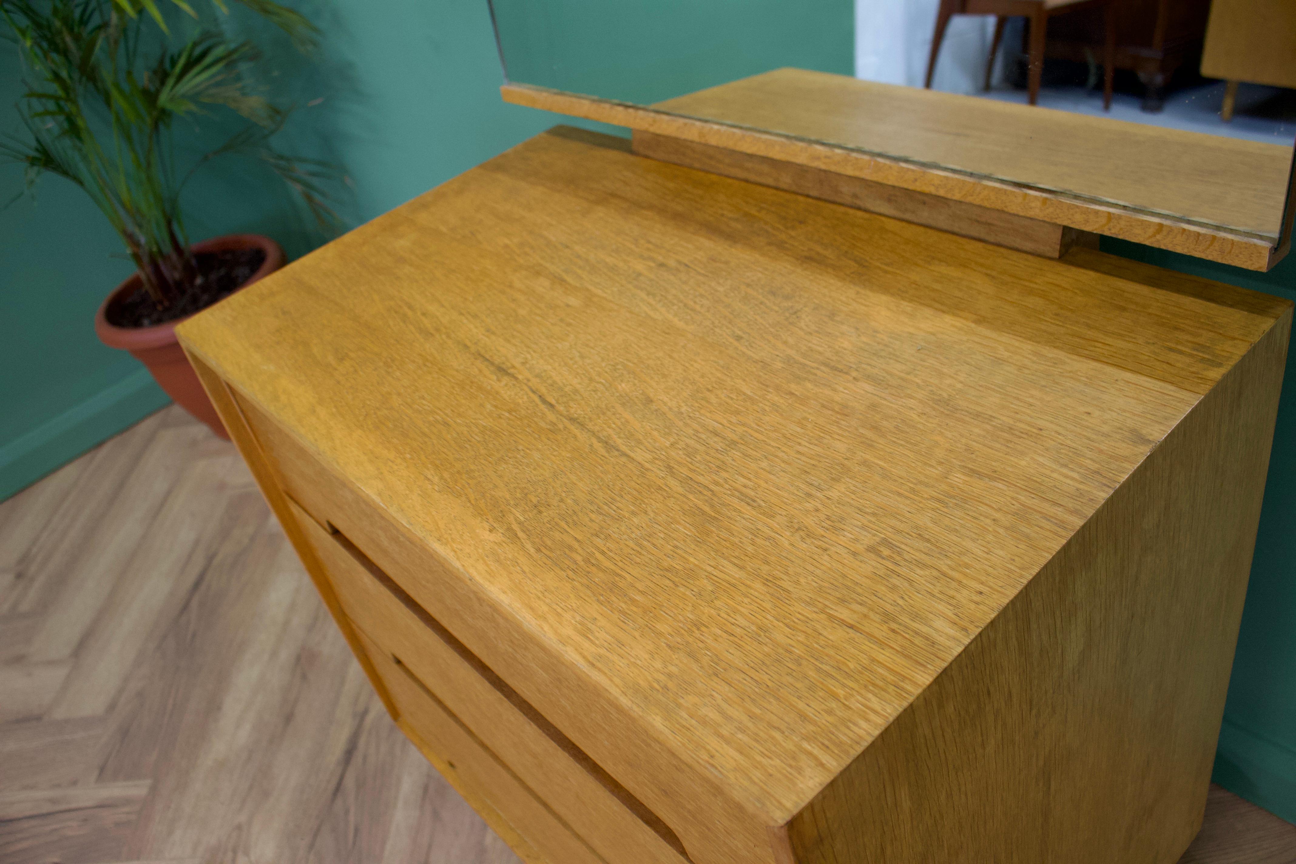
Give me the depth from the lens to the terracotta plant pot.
5.0 feet
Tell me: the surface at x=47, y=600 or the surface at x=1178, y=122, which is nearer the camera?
The surface at x=1178, y=122
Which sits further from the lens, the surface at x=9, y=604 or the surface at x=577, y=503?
The surface at x=9, y=604
